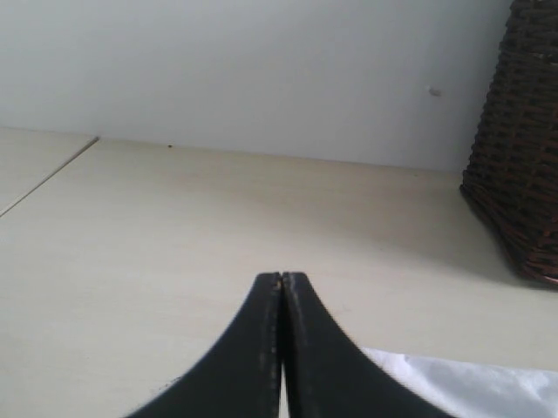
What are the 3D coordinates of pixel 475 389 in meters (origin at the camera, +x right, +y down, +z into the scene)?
(0.153, 0.154, 0.334)

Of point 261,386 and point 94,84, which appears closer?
point 261,386

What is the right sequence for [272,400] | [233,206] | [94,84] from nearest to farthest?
[272,400] < [233,206] < [94,84]

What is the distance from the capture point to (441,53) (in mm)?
598

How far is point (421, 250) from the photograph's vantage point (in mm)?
495

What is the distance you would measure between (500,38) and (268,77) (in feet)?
1.051

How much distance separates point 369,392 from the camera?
6.4cm

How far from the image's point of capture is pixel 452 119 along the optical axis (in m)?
0.642

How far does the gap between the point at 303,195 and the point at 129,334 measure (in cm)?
30.4

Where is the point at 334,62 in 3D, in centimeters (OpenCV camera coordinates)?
(8.2, -18.5, 62.3)

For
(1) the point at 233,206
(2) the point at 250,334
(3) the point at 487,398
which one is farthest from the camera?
(1) the point at 233,206

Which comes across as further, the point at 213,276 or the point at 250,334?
the point at 213,276

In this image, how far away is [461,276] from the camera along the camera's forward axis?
0.457 meters

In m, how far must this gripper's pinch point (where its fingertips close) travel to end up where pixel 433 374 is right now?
0.282

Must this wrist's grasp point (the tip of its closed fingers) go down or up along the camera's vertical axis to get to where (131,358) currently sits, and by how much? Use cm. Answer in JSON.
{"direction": "down", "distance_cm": 10.2}

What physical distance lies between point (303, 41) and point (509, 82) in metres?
0.271

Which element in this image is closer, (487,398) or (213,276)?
(487,398)

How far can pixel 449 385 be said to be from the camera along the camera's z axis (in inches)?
13.28

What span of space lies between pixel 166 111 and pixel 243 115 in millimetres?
128

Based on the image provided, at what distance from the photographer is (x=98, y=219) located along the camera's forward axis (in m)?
0.515

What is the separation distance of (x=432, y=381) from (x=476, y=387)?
3.4 cm

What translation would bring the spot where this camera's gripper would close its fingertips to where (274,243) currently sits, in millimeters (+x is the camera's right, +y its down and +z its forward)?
(-5, 30, 372)

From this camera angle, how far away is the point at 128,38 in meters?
0.647

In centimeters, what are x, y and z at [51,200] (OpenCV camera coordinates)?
(-28.6, 1.4, 54.7)

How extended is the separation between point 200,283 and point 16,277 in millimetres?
177

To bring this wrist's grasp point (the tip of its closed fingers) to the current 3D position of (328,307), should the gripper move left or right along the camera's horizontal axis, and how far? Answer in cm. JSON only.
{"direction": "right", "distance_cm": 4.6}

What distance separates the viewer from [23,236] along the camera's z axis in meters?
0.479
